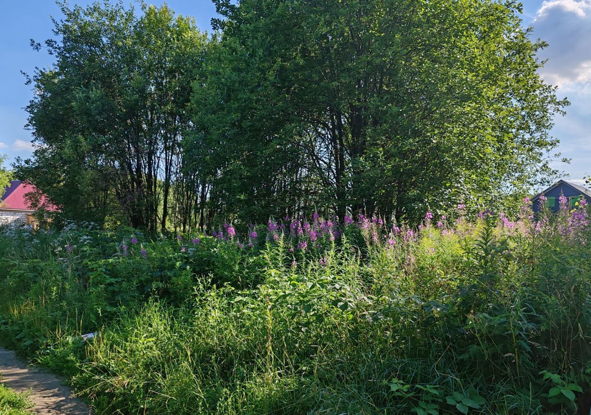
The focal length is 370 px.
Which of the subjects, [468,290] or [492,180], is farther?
[492,180]

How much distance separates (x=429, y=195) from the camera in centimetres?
821

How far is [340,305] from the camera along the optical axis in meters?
3.13

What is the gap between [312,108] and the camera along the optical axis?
35.2 feet

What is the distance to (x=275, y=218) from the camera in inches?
397

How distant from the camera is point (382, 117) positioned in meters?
8.99

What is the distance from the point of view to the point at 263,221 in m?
9.84

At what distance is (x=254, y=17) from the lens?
393 inches

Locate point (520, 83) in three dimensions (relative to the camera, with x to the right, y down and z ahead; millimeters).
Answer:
(7517, -4164, 12312)

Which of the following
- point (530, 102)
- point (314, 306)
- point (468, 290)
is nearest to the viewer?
point (468, 290)

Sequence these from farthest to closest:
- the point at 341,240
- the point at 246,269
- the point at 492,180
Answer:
the point at 492,180, the point at 341,240, the point at 246,269

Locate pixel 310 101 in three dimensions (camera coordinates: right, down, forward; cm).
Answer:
(41, -297, 1027)

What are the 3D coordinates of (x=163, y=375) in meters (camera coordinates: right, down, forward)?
(-1.21, 1.54, 3.36)

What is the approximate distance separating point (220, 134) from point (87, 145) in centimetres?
778

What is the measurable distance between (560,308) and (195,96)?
11917 mm

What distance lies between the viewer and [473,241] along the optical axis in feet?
12.5

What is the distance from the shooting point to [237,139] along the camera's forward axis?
9797 mm

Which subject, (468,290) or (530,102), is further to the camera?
(530,102)

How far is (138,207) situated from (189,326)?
43.1 ft

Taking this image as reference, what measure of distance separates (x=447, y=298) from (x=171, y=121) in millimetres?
15849

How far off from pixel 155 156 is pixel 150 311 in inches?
536

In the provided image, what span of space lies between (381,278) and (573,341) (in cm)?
162
